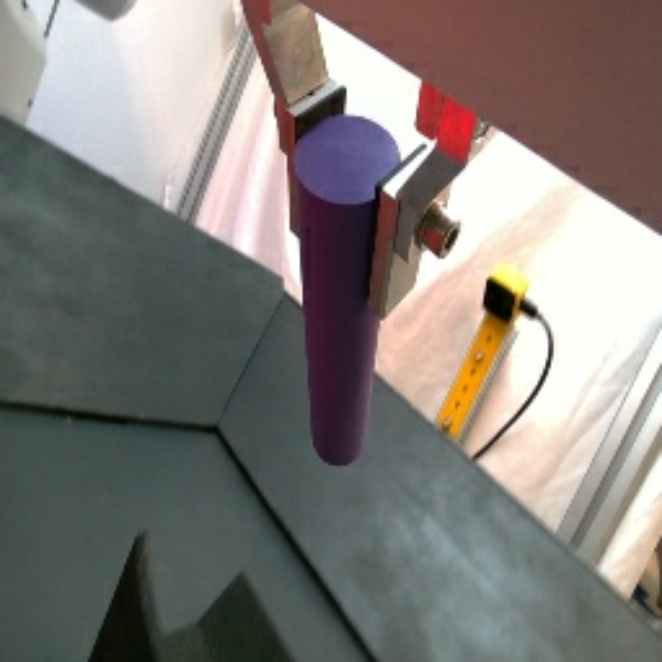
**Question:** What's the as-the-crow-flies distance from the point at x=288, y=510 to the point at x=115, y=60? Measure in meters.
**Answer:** Looks like 0.818m.

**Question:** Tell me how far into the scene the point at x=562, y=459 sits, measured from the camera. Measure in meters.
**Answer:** About 0.507m from the camera.

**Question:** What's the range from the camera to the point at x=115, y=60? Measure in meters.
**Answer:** It's about 0.855m away.

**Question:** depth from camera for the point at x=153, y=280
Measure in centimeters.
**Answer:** It's 48.5cm away.

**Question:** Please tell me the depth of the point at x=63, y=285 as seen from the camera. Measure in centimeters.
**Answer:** I'd estimate 39.9cm.

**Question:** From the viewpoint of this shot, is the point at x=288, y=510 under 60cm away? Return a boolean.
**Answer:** true

